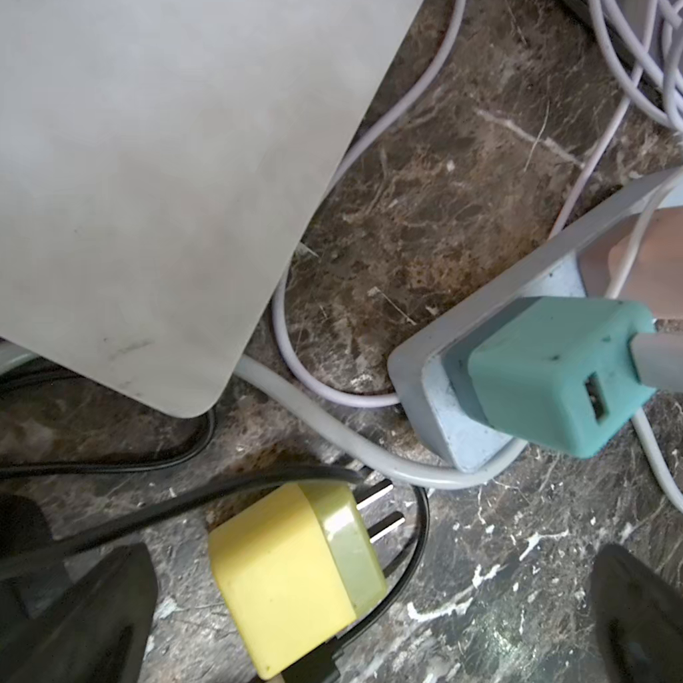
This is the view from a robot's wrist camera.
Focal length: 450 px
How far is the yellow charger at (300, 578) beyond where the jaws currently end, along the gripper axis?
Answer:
2.3 centimeters
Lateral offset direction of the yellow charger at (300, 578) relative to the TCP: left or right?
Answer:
Left
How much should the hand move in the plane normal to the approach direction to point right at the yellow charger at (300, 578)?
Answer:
Left: 2.0 centimeters, down: 3.7 centimeters
